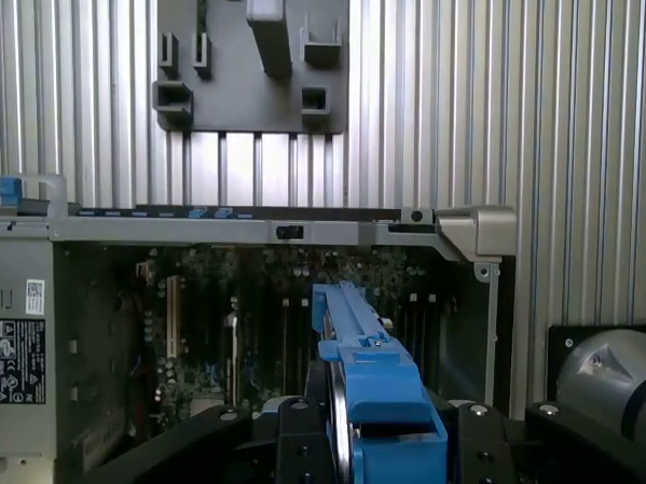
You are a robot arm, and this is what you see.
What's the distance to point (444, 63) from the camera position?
48.9 centimeters
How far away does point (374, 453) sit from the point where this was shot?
10.1 centimeters
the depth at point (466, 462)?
8.6 centimeters
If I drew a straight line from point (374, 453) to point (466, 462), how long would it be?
2.4 centimeters
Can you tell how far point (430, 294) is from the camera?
45.8 centimeters
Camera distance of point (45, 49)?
47.1 centimeters
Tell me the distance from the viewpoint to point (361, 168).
48.5 centimeters
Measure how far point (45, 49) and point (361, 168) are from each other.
37.5 centimeters
